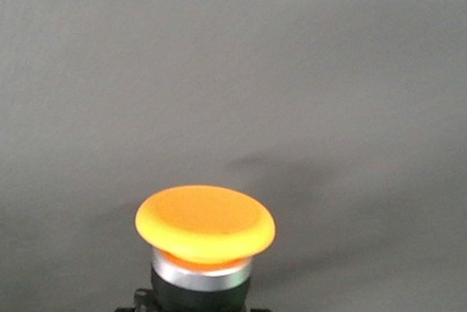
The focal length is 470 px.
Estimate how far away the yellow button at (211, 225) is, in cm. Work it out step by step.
Physical size ~ 3.7 cm
Edge pixels: (136, 225), (274, 225)
Size in the image = 274 - 136 = 138 px
Distance = focal length * physical size / size in the image = 470 * 3.7 / 138 = 12.6 cm
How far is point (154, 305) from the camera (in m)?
0.146
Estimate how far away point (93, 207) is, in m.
0.195
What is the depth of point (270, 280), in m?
0.207
